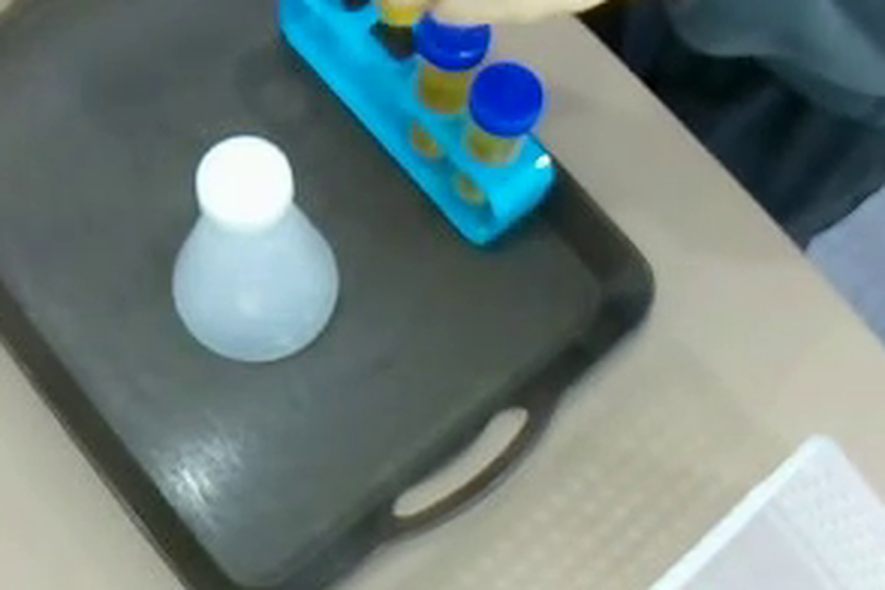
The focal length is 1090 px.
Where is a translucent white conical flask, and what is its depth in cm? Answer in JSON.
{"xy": [251, 284], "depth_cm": 49.8}
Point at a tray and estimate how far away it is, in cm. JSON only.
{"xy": [37, 130], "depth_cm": 59.4}
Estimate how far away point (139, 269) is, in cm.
57.1
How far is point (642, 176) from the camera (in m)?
0.597
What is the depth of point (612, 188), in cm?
59.4
